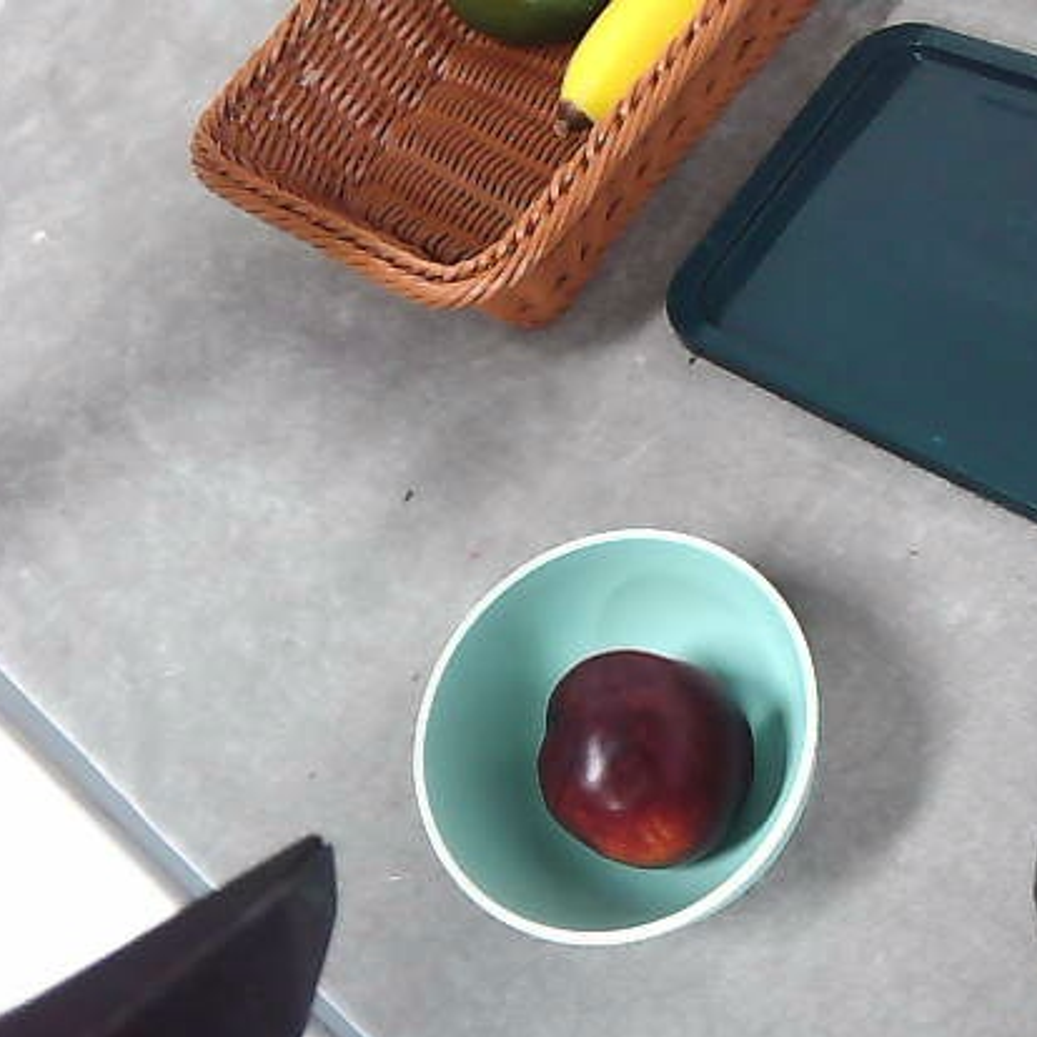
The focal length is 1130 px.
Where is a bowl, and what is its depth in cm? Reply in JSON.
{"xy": [467, 677], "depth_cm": 35.8}
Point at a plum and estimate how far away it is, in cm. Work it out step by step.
Pixel: (642, 755)
Opposite edges: (618, 859), (673, 659)
Apparent size = sqrt((673 - 618)**2 + (859 - 659)**2) = 207 px
Real size ~ 5.9 cm
Distance from the camera = focal length * real size / apparent size = 1130 * 5.9 / 207 = 32.2 cm
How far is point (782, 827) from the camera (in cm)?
30.2
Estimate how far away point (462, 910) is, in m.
0.37
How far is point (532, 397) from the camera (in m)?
0.44
